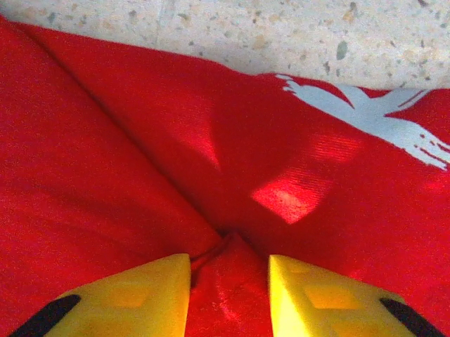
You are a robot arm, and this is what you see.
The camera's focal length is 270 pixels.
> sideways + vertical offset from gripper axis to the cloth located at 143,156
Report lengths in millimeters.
28 millimeters to the left; 36 millimeters up
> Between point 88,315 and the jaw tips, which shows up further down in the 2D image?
point 88,315
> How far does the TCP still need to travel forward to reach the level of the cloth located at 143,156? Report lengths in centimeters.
1.3 centimeters
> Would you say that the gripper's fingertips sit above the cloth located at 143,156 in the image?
no
